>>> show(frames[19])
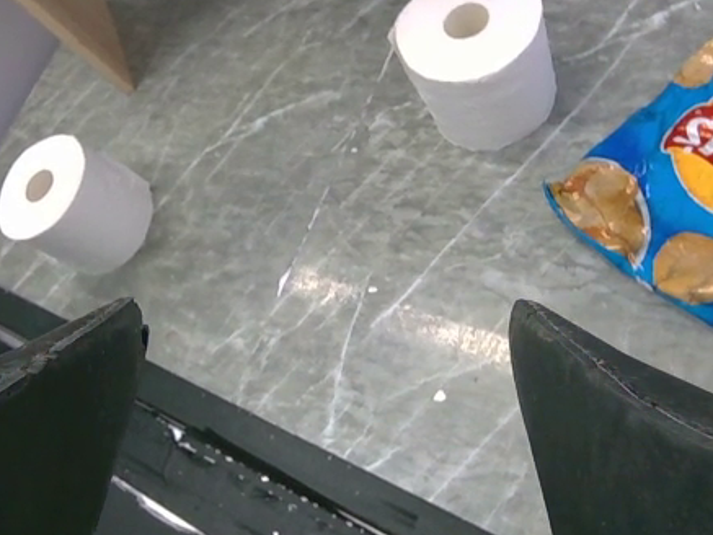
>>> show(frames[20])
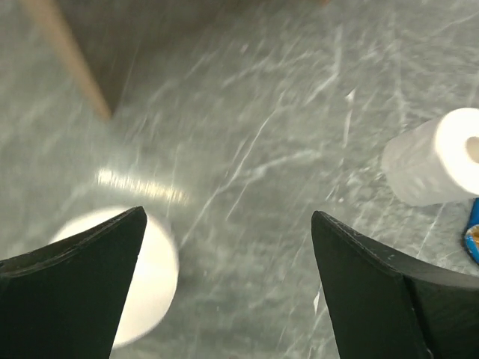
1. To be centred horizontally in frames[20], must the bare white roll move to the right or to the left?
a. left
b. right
a.
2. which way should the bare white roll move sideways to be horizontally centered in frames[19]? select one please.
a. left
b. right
a.
